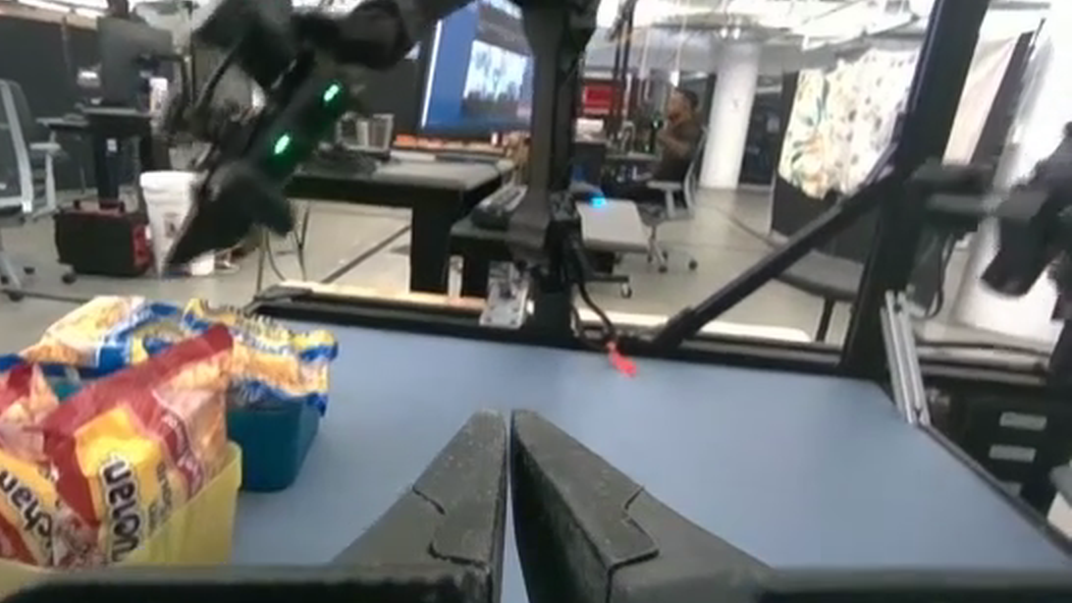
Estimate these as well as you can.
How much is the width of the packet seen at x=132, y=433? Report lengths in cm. About 9.7 centimeters.
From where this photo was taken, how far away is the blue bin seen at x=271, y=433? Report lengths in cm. About 42.6 centimeters.
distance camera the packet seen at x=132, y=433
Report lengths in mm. About 286 millimeters.
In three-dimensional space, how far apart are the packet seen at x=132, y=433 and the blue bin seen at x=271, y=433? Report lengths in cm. About 14.4 centimeters.
